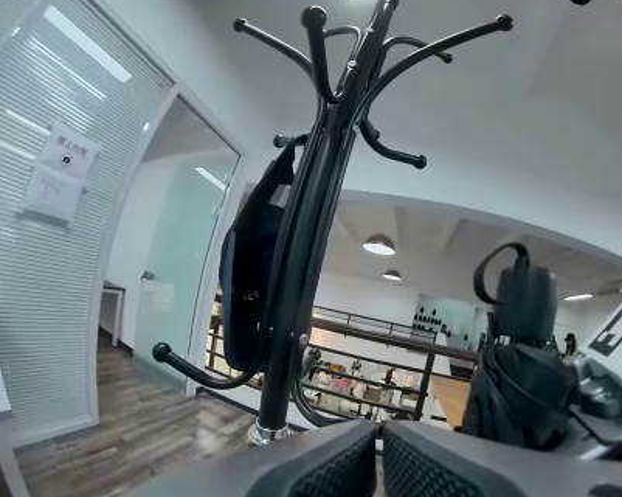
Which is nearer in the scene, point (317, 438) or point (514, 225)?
point (317, 438)

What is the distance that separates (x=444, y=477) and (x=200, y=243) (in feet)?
7.809

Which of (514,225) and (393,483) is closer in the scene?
(393,483)

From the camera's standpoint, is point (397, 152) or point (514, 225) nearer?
point (397, 152)

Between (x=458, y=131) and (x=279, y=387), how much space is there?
2347 mm

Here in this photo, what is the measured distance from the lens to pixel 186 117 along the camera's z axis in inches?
75.34

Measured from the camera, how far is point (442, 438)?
5.7 cm

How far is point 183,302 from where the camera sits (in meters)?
2.070

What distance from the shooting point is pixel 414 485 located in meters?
0.052

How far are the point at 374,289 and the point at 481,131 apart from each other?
8.156 feet

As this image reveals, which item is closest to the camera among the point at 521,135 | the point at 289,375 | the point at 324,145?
the point at 289,375

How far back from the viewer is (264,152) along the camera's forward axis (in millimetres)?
2509

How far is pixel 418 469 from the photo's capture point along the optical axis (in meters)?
0.053

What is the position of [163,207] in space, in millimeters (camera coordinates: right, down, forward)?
(-1222, -371, 1924)

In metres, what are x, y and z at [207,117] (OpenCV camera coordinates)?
(-0.893, -1.102, 1.924)

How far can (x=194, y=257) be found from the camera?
7.010 ft

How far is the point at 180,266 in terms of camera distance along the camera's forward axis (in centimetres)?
205.5

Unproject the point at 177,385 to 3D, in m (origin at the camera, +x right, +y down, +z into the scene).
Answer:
(-1.358, 1.222, 1.959)

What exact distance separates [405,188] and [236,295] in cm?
186.7

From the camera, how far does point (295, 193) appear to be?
27.0 cm

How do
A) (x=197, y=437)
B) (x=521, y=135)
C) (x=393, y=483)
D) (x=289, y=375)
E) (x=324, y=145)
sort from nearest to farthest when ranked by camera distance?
(x=393, y=483) < (x=289, y=375) < (x=324, y=145) < (x=197, y=437) < (x=521, y=135)

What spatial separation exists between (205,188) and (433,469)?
243.4 centimetres

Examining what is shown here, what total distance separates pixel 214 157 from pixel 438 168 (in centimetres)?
196.8
